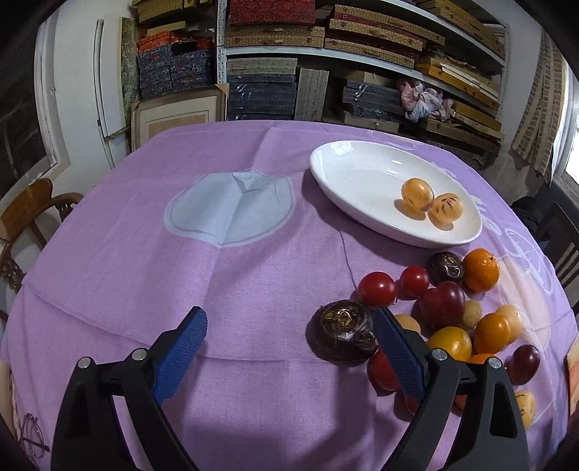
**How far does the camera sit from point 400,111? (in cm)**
~102.3 centimetres.

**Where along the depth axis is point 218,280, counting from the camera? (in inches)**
~7.0 inches.

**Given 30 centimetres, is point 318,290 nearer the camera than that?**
Yep.

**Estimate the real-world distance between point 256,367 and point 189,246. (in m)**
~0.131 metres.

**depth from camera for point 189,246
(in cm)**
~20.2 centimetres.

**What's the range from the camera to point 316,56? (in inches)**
~36.0 inches.

